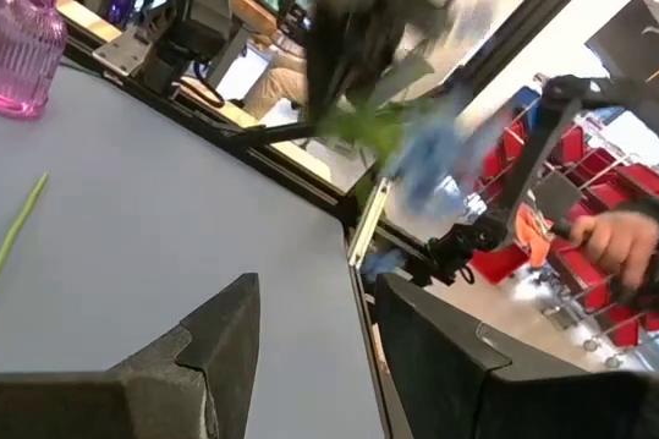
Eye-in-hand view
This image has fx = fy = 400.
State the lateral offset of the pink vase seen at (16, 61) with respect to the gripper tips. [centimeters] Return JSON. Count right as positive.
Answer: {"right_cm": -25.2}
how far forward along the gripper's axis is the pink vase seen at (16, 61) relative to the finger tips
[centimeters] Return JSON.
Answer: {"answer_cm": 28.7}
